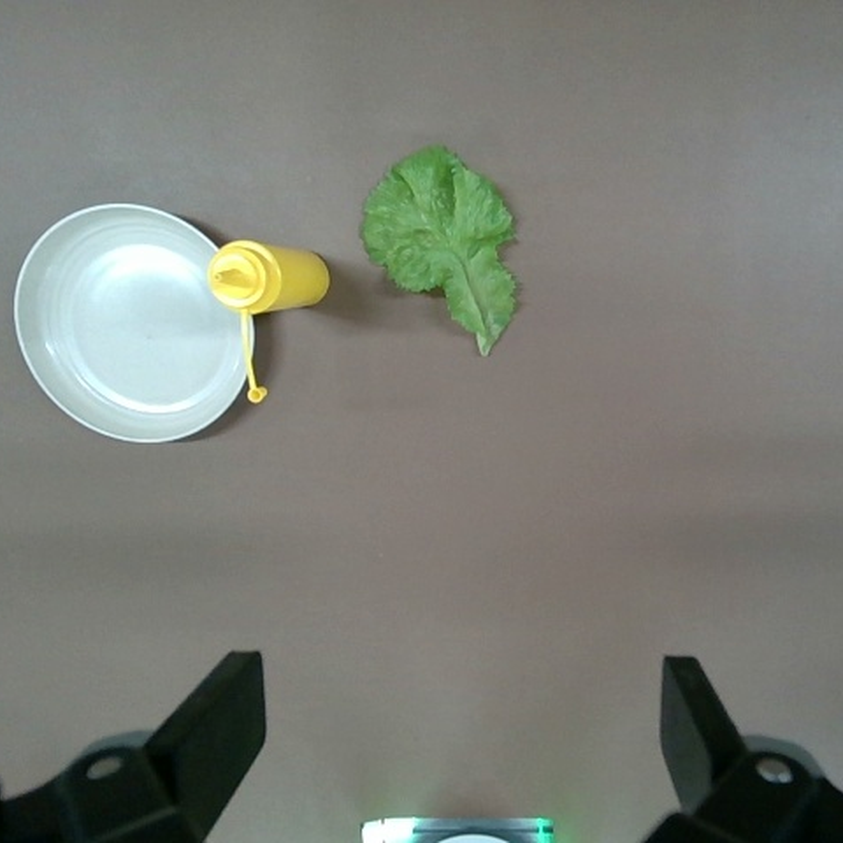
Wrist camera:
Q1. I'm wondering whether the green lettuce leaf is less wide than 7 cm.
A1. No.

Q2. Guess how far the green lettuce leaf is from the lens.
A2. About 56.5 cm.

